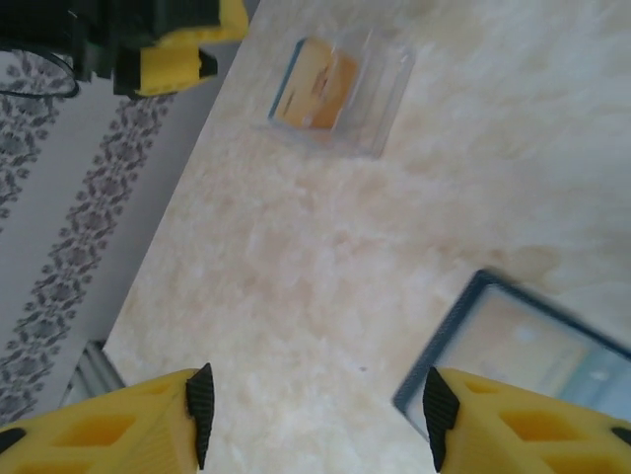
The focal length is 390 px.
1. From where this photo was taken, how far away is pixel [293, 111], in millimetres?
344
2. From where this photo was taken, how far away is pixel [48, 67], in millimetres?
524
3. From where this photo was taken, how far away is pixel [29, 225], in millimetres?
542
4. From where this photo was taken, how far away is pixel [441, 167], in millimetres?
293
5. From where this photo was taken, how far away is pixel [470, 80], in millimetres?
301
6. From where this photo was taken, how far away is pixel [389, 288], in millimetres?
287
